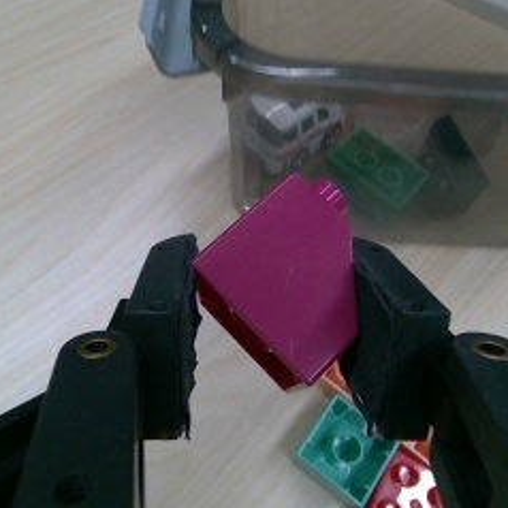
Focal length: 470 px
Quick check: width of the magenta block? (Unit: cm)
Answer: 3.2 centimetres
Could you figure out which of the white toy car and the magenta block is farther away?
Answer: the white toy car
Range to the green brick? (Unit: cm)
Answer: 19.6 centimetres
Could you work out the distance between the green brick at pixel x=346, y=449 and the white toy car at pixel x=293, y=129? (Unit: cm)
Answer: 13.5 centimetres
